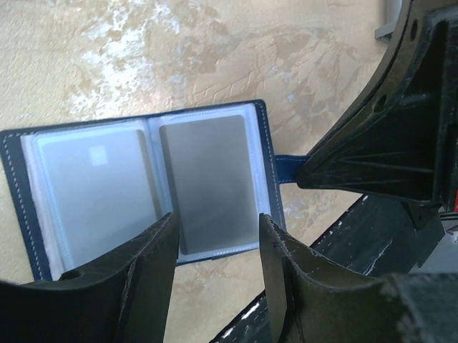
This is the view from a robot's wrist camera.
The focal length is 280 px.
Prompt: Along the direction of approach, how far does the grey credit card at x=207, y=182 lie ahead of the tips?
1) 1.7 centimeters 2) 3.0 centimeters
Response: 2

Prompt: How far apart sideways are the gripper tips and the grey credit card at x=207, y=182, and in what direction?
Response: 0.7 centimeters left

